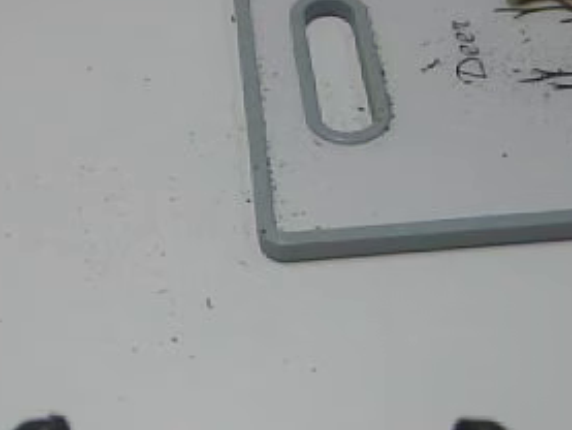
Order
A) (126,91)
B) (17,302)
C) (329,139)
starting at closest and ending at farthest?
(17,302) → (329,139) → (126,91)

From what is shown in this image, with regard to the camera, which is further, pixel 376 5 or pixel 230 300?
pixel 376 5

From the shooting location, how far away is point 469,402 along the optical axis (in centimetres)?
38.0

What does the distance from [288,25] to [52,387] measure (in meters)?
0.23

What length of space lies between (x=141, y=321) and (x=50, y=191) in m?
0.09

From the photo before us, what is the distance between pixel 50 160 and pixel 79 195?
2.7 centimetres

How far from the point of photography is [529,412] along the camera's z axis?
37.8 centimetres

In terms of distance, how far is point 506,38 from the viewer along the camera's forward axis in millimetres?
502

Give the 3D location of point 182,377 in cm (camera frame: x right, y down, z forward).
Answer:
(-4.0, 6.3, 38.8)

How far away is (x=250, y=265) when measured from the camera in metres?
0.42

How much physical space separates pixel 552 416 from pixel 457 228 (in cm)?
8.8

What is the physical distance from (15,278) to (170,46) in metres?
0.15

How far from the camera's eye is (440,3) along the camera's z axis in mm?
521

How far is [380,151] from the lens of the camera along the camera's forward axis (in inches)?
17.89

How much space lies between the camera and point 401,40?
0.50 meters

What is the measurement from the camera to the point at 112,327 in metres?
0.40

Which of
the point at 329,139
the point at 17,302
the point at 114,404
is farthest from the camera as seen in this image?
the point at 329,139

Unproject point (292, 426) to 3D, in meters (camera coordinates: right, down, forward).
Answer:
(0.002, 0.078, 0.374)

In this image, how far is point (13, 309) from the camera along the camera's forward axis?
40.9cm

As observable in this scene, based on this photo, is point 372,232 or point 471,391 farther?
point 372,232

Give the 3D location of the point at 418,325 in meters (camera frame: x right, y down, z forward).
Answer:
(0.052, 0.044, 0.403)

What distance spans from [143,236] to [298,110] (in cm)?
9.7

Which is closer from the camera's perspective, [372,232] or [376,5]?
[372,232]
